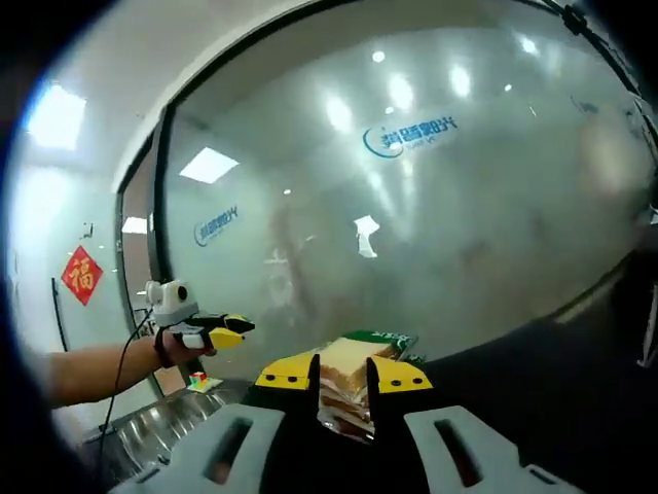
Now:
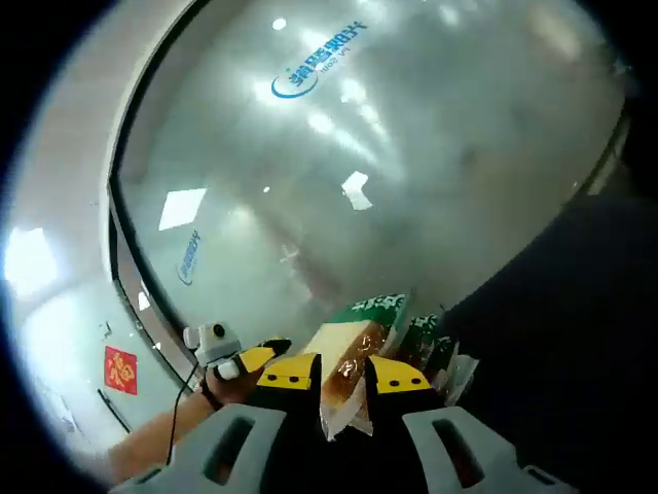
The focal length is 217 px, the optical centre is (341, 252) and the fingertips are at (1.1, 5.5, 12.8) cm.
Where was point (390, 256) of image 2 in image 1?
[371, 300]
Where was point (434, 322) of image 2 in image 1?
[420, 361]
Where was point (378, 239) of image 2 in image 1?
[368, 280]
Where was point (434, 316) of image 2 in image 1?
[421, 357]
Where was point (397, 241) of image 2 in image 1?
[383, 290]
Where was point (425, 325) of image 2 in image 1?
[415, 360]
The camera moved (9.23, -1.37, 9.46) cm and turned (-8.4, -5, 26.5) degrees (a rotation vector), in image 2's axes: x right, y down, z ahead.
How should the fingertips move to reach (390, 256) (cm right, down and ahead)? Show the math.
Same point in image 1: (371, 300)
Lens distortion: too large to triangulate
Estimated depth ≈ 38.2 cm
Right of the camera ≈ 8.8 cm
Down from the camera ≈ 0.8 cm
From the fingertips = (right, down, depth) − fingertips = (8.8, 0.8, 38.2) − (1.1, 5.5, 12.8) = (7.7, -4.7, 25.4) cm
Is that point where the fingertips would close? no
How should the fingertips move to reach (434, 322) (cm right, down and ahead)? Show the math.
Same point in image 1: (420, 361)
Lens distortion: too large to triangulate
Estimated depth ≈ 15.4 cm
Right of the camera ≈ 7.3 cm
Down from the camera ≈ 5.5 cm
From the fingertips = (right, down, depth) − fingertips = (7.3, 5.5, 15.4) − (1.1, 5.5, 12.8) = (6.2, 0.0, 2.6) cm
Is that point where the fingertips would close? no
